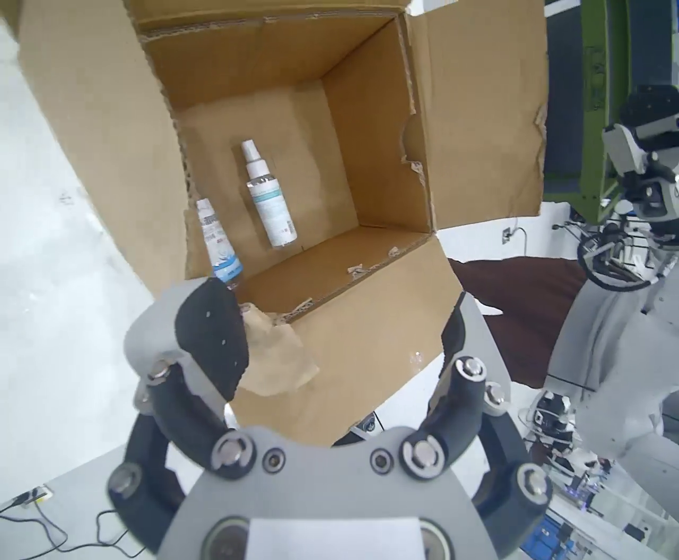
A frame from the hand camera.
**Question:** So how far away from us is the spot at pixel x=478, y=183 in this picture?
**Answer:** 291 mm

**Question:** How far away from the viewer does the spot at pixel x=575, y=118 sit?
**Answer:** 890 mm

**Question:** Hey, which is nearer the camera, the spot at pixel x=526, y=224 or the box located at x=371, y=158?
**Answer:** The box located at x=371, y=158

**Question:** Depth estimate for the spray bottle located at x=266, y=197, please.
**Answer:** 316 mm

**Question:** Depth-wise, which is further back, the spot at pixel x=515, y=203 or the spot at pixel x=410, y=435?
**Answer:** The spot at pixel x=515, y=203

